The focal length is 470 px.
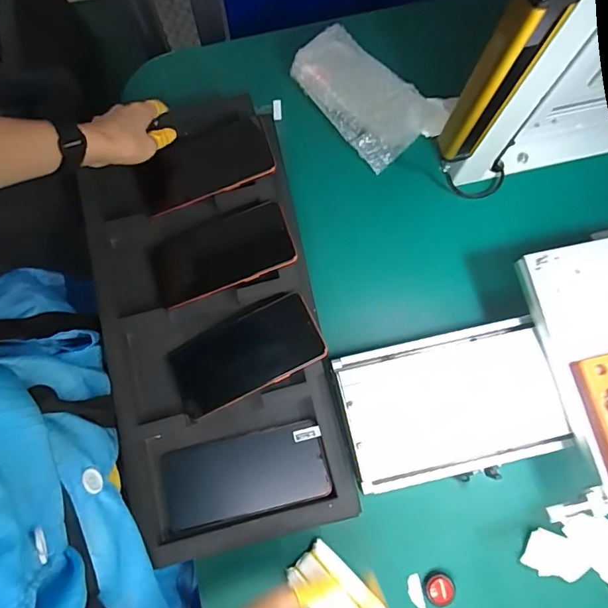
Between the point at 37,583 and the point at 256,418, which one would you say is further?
the point at 256,418

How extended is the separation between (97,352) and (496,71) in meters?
0.446

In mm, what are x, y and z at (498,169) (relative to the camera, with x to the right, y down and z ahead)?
(240, -167, 590)

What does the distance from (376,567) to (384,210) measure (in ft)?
1.341

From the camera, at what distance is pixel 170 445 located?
1.614 ft

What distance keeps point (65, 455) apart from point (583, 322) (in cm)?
46.9

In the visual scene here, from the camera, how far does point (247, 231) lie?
51.9 cm

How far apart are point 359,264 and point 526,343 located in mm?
220

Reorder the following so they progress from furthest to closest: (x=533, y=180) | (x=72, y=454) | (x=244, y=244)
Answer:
(x=533, y=180) → (x=244, y=244) → (x=72, y=454)

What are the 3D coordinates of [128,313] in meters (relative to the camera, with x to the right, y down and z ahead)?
(-0.189, 0.010, 0.504)

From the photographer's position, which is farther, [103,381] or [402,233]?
[402,233]

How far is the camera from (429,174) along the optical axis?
1.958 feet

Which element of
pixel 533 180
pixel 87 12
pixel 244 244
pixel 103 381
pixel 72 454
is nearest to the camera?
pixel 72 454

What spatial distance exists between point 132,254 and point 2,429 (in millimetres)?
323

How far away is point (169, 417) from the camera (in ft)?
1.599

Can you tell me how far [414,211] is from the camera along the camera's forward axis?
0.594 m

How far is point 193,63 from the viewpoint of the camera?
61.7cm

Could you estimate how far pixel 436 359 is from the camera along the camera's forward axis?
0.474 m

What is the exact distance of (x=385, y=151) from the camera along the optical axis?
0.583m

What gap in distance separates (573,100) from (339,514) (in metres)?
0.492

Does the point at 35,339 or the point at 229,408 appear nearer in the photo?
the point at 35,339

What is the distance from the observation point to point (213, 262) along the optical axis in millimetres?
518

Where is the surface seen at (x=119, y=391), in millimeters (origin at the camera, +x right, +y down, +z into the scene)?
(-194, 92, 494)
